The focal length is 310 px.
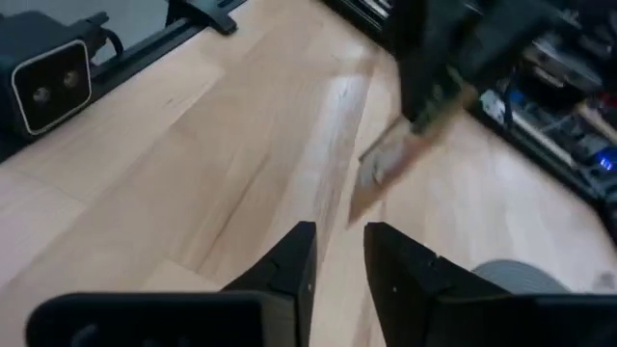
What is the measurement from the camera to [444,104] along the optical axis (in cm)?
14.6

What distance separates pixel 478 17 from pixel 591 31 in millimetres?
68

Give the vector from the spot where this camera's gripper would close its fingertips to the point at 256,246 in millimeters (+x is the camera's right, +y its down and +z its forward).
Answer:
(-44, 28, 92)

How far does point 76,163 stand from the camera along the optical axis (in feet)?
0.569

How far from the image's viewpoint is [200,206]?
0.197 metres

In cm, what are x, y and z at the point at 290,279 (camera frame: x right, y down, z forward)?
(-0.4, 2.1, 6.4)

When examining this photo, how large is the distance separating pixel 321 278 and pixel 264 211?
0.060 m

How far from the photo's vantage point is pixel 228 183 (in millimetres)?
217

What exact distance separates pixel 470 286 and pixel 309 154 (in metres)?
0.221

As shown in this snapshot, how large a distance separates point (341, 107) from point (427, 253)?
0.282m

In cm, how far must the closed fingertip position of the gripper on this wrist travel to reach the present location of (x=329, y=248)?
12.5

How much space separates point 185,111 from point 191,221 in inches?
3.53

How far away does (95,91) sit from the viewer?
203mm

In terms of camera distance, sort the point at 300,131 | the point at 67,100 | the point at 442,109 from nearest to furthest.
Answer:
the point at 442,109, the point at 67,100, the point at 300,131

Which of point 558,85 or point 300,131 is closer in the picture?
point 558,85

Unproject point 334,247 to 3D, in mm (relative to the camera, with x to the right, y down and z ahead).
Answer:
(19, 54, 232)

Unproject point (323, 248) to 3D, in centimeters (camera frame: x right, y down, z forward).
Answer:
(1.1, 5.3, 22.7)

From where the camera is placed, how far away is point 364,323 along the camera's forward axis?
21.0 cm

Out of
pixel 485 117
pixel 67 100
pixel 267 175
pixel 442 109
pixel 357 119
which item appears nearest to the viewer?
pixel 442 109

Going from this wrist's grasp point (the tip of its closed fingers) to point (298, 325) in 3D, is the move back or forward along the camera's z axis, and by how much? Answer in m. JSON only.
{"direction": "back", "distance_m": 0.049}

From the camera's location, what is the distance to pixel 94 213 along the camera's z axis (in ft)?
0.539

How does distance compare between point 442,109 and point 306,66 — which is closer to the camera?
point 442,109

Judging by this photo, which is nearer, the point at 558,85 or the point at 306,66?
the point at 558,85

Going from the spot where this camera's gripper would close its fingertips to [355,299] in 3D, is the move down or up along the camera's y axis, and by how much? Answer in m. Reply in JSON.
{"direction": "down", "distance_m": 0.068}

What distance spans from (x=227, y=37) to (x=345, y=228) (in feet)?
0.722

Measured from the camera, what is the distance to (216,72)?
273 mm

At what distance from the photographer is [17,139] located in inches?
6.34
